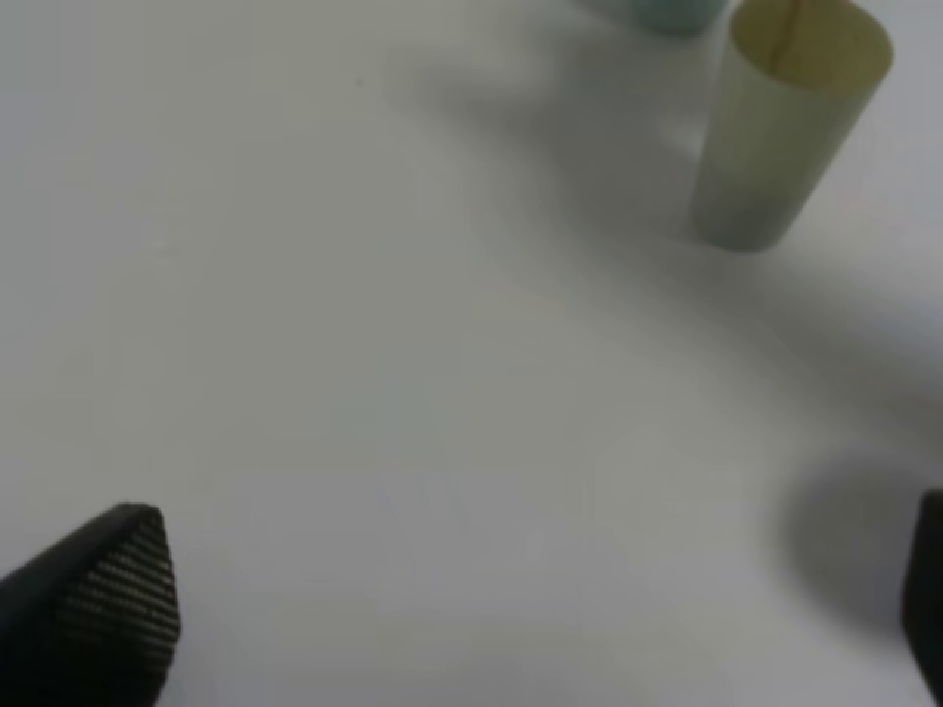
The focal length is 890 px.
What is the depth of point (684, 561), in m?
0.304
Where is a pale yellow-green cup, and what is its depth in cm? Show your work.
Location: (803, 67)
Opposite edges: (713, 108), (844, 137)
Span in pixels = sqrt((844 - 713)**2 + (137 - 108)**2) = 134 px
Real span ~ 5.0 cm
Depth = focal length * real span / span in pixels = 890 * 5.0 / 134 = 33.2 cm
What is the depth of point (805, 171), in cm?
35.7
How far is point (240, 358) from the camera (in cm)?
35.4
